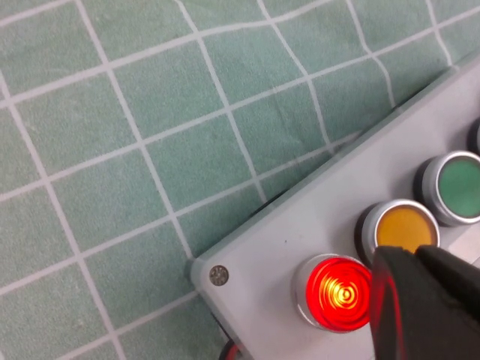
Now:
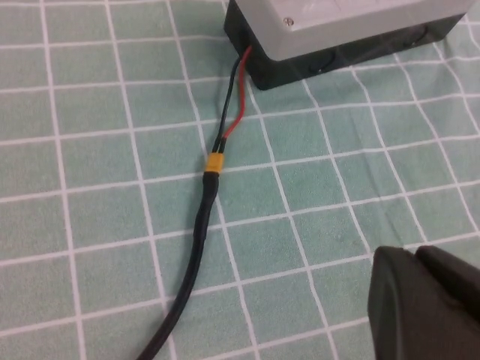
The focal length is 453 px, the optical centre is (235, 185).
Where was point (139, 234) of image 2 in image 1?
out of view
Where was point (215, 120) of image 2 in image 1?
out of view
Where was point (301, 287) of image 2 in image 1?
out of view
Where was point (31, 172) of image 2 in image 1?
out of view
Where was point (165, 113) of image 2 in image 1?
out of view
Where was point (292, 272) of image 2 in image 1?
out of view
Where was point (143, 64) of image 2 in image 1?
out of view
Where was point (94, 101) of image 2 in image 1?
out of view
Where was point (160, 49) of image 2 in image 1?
out of view
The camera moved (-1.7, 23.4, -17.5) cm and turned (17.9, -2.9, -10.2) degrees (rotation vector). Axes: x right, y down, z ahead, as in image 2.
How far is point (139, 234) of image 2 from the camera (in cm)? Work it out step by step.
Same point in image 1: out of view, so can't triangulate
Estimated depth ≈ 28.9 cm
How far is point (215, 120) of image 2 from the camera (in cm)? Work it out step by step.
Same point in image 1: out of view, so can't triangulate
Estimated depth ≈ 33.5 cm
